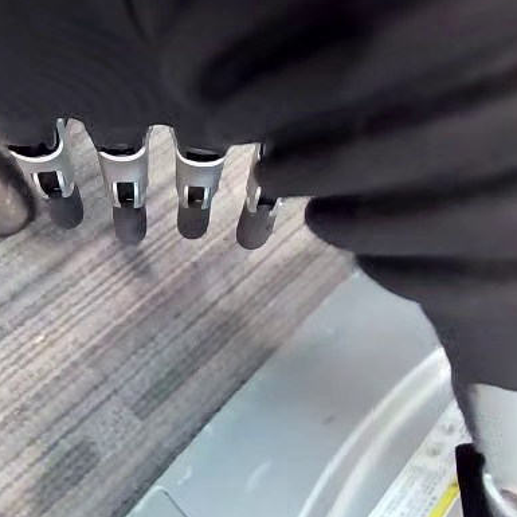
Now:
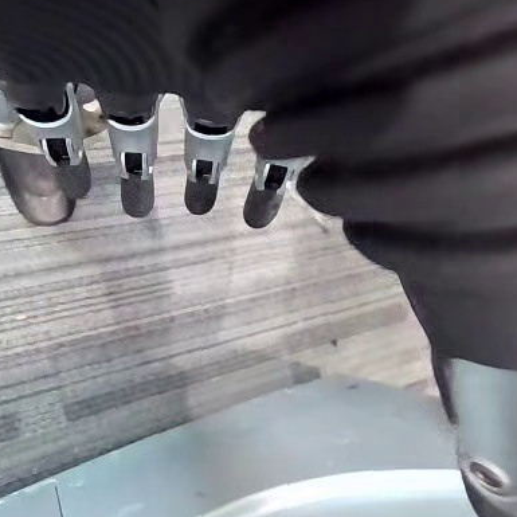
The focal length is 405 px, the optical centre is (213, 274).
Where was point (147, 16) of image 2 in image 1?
on the gripper
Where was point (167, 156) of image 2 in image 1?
hidden
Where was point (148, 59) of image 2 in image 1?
on the gripper
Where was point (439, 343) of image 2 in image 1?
on the gripper
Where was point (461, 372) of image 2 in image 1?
on the gripper
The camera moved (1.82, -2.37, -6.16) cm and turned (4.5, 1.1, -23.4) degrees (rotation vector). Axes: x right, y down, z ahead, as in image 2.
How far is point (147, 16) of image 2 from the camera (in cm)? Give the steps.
Same point in image 1: it moves with the camera, so can't triangulate
Depth by eye ≈ 6.8 cm
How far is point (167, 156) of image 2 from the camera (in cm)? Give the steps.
Same point in image 1: hidden, so can't triangulate
Depth by eye ≈ 51.4 cm
